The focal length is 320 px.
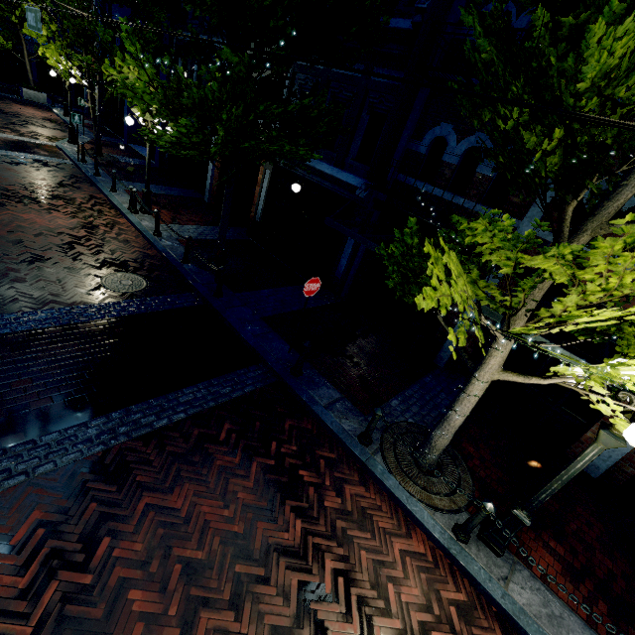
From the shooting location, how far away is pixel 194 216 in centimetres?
1344

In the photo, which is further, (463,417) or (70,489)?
(463,417)

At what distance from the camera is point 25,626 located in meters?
2.96

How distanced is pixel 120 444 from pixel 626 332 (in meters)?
6.69

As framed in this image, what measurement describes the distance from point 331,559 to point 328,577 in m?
0.22

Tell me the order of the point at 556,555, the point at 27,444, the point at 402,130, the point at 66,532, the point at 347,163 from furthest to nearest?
the point at 347,163, the point at 402,130, the point at 556,555, the point at 27,444, the point at 66,532

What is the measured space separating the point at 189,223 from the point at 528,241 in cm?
1218

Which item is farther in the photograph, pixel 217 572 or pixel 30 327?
pixel 30 327

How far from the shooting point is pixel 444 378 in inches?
342

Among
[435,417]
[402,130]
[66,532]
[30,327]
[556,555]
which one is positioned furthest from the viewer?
[402,130]

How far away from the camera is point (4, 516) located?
3.57 meters

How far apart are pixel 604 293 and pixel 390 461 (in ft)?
13.4

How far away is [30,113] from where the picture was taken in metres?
20.5

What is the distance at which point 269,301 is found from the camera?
366 inches

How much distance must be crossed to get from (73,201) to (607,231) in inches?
569

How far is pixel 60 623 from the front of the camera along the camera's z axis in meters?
3.04

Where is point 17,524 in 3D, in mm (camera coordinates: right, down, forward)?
(-3355, 2312, 3549)

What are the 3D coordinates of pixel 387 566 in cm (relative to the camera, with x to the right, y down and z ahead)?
(97, 343, 438)

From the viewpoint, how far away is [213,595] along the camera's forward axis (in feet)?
11.7

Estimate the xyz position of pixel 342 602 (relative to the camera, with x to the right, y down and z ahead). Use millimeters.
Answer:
(309, 3480, 3873)

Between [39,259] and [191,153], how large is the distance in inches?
181

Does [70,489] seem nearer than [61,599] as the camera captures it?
No

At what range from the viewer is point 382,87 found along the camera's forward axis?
29.1ft
